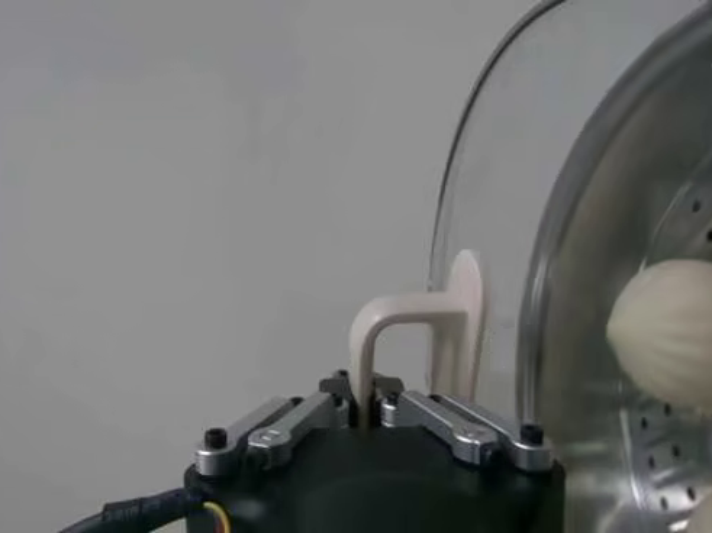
The buns at [685, 332] has a depth from the camera of 24.4 cm.
In this image, the depth of the surface at [399, 257] is roughly 52.7 cm.
The z-distance from the camera to the surface at [210, 286] is 52.9 cm.
The distance between the lens and the surface at [97, 189] is 51.4 cm.
The 3D distance between the buns at [685, 332] and the surface at [210, 286] comes to 43.5 cm.
The distance between the lens and the surface at [9, 64] is 49.4 cm.
Looking through the camera, the surface at [67, 472] is about 56.1 cm away.
